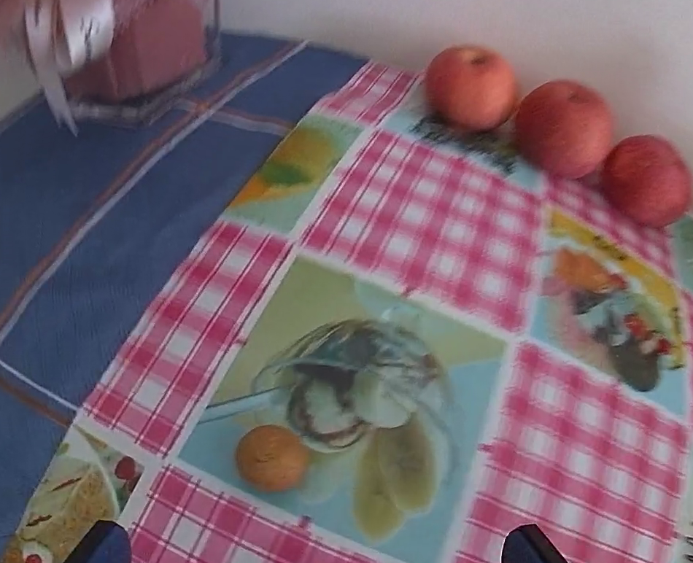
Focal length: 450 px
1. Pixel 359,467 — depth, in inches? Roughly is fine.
About 7 in.
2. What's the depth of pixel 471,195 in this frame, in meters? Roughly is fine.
Around 0.27 m.
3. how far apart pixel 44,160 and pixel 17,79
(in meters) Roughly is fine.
Somewhere around 0.17 m.
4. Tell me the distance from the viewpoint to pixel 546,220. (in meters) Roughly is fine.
It's 0.27 m away.
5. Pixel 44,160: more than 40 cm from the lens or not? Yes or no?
no
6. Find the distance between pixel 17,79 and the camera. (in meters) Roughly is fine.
The camera is 0.33 m from pixel 17,79.
